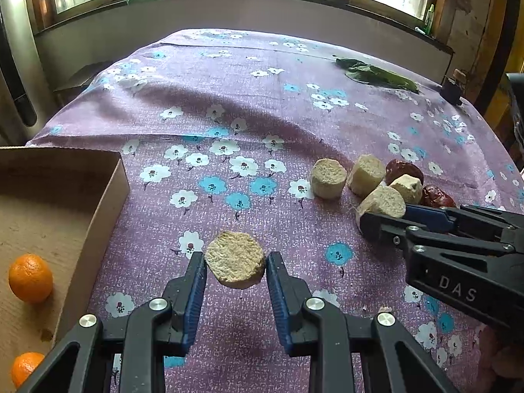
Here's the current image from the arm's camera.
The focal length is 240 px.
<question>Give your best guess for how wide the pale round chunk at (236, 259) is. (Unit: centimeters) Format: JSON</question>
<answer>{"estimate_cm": 3}</answer>
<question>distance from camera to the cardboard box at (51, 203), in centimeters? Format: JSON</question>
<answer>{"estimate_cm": 17}</answer>
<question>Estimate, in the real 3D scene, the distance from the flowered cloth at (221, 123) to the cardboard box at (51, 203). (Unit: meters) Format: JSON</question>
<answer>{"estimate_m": 0.19}</answer>
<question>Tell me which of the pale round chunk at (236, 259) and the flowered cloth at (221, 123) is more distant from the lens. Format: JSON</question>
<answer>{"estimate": "flowered cloth"}</answer>
